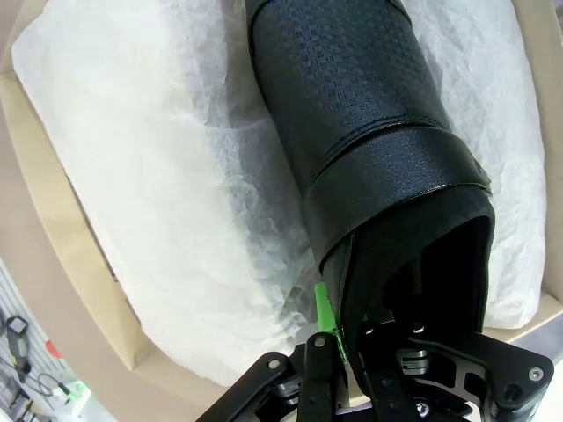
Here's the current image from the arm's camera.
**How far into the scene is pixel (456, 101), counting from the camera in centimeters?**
14.5

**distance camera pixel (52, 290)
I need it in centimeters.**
31.5

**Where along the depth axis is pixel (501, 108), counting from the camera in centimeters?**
14.2

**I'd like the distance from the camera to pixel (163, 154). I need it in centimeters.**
15.4

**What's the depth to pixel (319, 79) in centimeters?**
9.9

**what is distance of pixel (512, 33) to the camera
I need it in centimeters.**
12.8

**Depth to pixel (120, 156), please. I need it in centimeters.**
17.8

